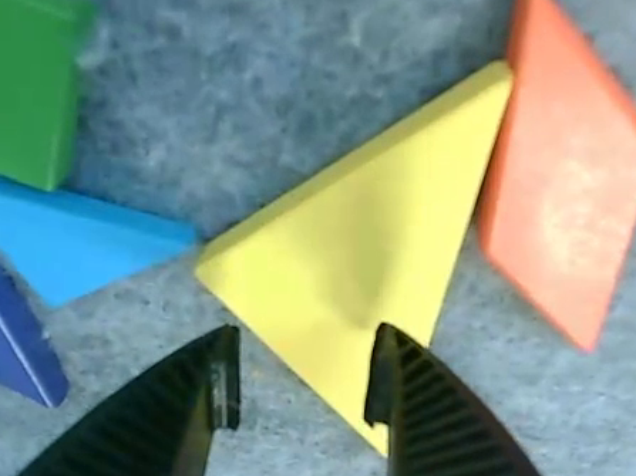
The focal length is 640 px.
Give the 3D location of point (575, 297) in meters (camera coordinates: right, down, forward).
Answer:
(0.049, 0.011, 0.126)

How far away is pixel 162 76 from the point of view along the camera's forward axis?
114 mm

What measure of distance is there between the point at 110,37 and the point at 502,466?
0.092m

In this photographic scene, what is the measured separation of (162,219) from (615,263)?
86 millimetres

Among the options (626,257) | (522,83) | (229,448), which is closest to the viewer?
(522,83)

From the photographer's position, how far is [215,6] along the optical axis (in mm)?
107

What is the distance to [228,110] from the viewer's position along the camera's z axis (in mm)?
117

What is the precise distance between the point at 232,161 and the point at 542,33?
0.058 meters

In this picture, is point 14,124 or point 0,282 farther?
point 0,282

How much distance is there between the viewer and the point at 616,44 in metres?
0.107

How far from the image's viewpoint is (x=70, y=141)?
4.58 inches

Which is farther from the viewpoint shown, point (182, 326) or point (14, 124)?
point (182, 326)

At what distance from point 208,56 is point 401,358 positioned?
0.063 m

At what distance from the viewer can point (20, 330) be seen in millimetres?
144

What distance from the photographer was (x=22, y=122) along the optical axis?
10.9 centimetres

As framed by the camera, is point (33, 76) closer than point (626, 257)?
Yes

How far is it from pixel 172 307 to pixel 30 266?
32mm

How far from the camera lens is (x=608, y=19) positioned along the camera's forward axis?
0.105 meters

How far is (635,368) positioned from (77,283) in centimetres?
12.3

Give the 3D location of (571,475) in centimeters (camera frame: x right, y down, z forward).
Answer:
(6.4, 6.0, 16.9)

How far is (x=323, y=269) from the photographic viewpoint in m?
0.128

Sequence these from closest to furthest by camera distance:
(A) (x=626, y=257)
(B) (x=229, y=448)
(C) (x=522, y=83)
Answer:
(C) (x=522, y=83)
(A) (x=626, y=257)
(B) (x=229, y=448)

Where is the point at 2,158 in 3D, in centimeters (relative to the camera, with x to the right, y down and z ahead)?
(-5.8, -1.5, 11.4)
